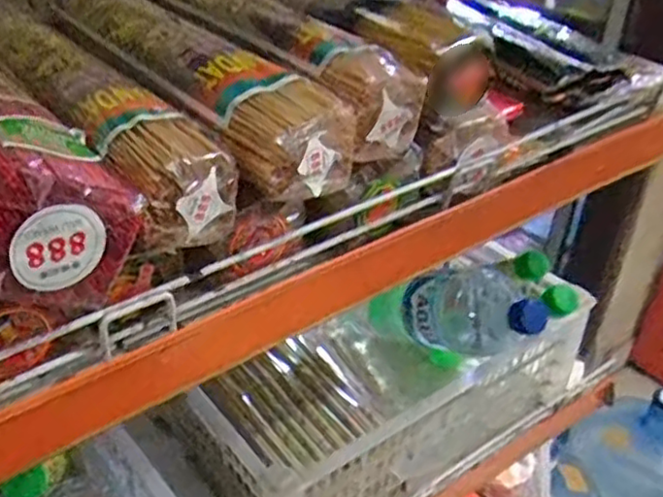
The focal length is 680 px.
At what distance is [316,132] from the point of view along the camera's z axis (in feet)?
1.093

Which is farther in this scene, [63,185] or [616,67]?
[616,67]

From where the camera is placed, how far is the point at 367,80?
1.194 ft

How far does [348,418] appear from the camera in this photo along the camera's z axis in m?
0.630

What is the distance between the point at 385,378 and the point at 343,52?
1.686ft

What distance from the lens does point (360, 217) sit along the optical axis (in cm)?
42.2

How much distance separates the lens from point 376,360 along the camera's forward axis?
2.748 ft

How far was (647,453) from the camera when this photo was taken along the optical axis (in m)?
1.392

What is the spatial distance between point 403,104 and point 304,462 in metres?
0.341

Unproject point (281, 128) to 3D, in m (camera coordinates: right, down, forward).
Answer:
(-0.024, -0.057, 0.325)

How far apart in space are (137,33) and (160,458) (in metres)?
0.452

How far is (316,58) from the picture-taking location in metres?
0.384

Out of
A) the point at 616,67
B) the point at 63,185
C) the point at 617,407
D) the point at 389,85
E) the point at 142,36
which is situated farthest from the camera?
the point at 617,407

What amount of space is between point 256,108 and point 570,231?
1640 millimetres

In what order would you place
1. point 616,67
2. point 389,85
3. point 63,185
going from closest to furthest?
1. point 63,185
2. point 389,85
3. point 616,67

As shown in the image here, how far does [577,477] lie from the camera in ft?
4.025

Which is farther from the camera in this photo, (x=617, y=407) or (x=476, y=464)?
(x=617, y=407)

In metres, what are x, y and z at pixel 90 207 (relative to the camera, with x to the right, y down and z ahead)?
(-0.099, -0.017, 0.272)

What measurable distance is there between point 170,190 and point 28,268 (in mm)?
72

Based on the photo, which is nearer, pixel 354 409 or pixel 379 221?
pixel 379 221

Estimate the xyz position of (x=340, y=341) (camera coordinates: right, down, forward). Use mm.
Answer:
(10, 116, 853)

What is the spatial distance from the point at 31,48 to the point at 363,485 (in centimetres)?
45.7

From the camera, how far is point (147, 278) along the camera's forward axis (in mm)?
351
